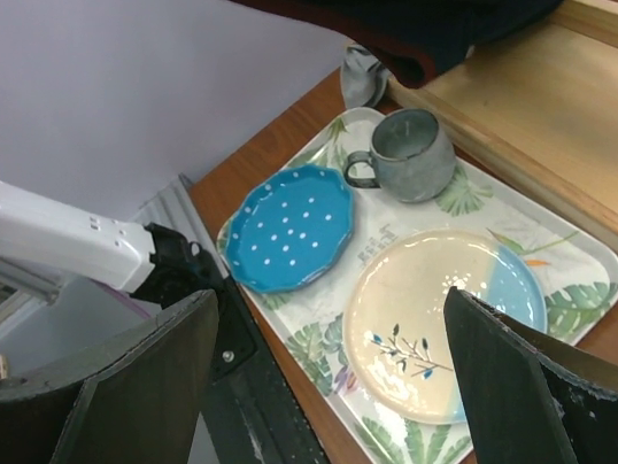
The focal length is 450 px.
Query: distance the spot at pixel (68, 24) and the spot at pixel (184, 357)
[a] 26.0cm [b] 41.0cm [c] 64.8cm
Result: [c] 64.8cm
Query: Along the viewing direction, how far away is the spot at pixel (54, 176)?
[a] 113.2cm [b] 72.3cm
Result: [b] 72.3cm
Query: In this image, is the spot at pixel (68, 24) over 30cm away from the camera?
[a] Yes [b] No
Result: [a] Yes
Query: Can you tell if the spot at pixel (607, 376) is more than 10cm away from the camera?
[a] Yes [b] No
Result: [b] No
